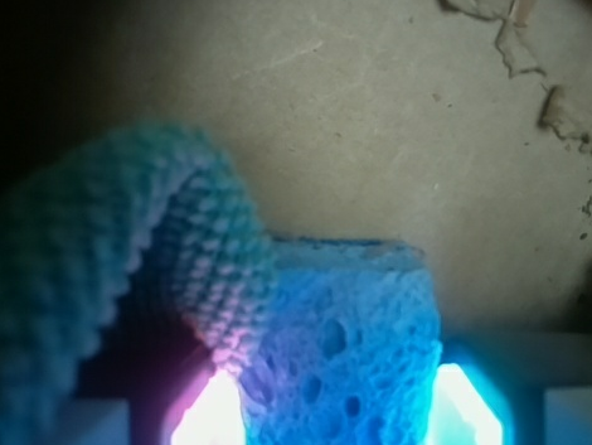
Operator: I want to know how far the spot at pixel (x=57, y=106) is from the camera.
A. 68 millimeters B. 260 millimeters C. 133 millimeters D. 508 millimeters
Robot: A
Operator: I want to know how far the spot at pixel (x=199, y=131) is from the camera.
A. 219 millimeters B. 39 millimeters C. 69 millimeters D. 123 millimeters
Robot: C
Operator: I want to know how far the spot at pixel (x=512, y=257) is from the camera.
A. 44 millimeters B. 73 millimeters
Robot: B
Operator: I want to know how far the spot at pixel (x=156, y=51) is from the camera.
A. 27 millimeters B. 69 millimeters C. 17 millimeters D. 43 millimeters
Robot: B
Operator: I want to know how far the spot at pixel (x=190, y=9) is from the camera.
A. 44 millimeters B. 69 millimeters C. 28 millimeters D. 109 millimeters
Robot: B
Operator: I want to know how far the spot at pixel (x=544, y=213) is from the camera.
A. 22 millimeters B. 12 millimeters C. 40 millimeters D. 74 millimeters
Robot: D
